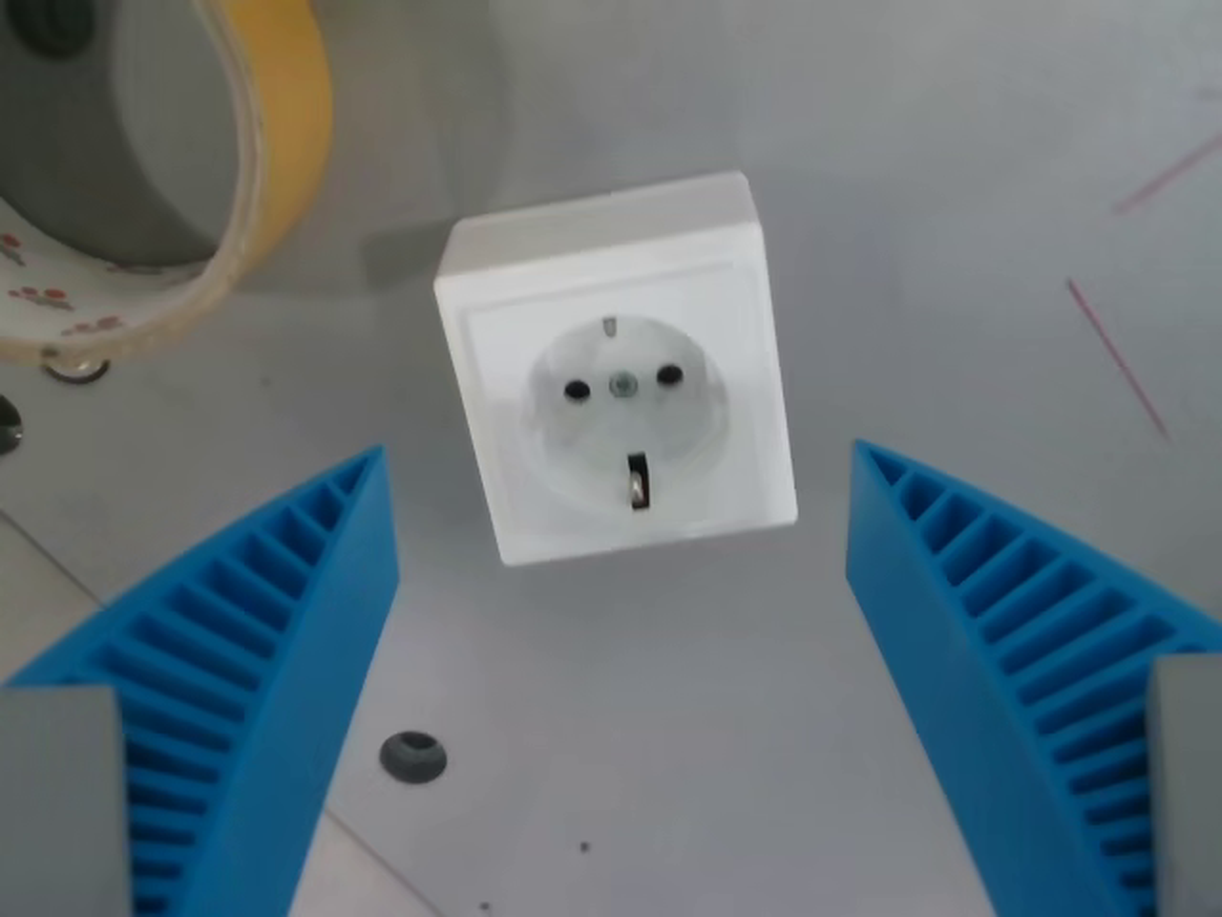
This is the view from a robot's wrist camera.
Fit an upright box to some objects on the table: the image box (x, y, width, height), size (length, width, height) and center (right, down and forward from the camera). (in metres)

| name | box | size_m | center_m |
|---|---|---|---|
| white power socket | [435, 174, 361, 390] | [0.063, 0.060, 0.048] | [0.003, -0.021, 0.242] |

